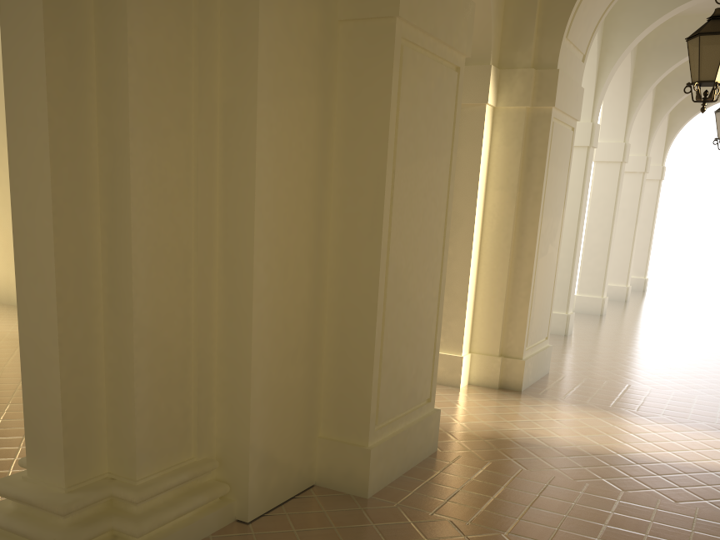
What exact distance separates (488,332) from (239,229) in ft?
18.3

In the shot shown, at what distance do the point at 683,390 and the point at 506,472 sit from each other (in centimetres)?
499

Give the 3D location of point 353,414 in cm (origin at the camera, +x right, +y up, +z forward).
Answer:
(-5, -115, 577)

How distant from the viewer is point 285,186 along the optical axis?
5190 mm

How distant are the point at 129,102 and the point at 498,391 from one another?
262 inches

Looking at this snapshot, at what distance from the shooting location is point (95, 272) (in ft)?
14.7

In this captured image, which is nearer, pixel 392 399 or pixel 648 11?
pixel 392 399

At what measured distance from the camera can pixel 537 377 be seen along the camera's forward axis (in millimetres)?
10332

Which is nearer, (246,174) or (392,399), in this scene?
(246,174)

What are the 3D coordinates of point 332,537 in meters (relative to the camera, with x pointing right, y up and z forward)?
(-0.20, -1.88, 4.95)

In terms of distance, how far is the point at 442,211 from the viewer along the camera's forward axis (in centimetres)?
661

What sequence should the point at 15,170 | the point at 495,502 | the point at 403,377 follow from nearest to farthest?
the point at 15,170
the point at 495,502
the point at 403,377

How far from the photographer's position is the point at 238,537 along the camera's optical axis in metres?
4.86

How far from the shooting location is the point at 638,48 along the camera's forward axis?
17505 millimetres

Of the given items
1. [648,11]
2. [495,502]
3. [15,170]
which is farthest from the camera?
[648,11]

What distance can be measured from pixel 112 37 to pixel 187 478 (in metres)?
2.73

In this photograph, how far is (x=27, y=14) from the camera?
4.16 meters

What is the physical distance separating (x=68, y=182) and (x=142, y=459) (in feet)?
5.72

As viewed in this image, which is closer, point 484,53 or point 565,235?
point 484,53

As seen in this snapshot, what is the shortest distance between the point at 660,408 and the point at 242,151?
6747 millimetres

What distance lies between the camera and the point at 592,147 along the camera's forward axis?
47.4 ft

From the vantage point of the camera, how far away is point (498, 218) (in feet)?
31.8

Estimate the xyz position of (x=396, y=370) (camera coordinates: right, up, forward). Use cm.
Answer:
(30, -83, 606)
